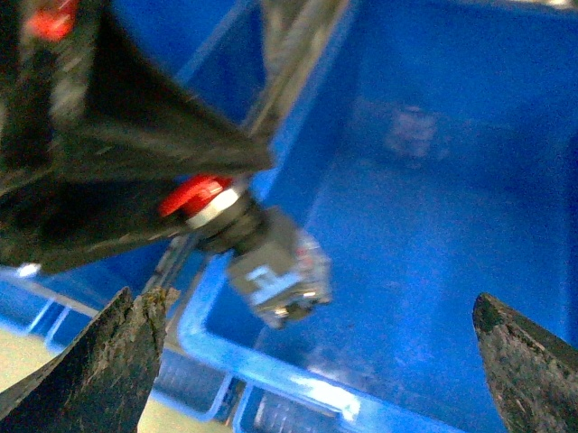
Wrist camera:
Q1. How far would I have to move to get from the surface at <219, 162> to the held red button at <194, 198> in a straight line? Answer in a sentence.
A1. As the crow flies, the surface at <219, 162> to the held red button at <194, 198> is 23 mm.

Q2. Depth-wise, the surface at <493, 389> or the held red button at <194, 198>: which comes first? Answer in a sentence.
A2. The nearer to the camera, of the surface at <493, 389> and the held red button at <194, 198>, is the surface at <493, 389>.

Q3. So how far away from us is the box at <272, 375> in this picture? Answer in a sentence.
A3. In this image, the depth of the box at <272, 375> is roughly 210 mm.

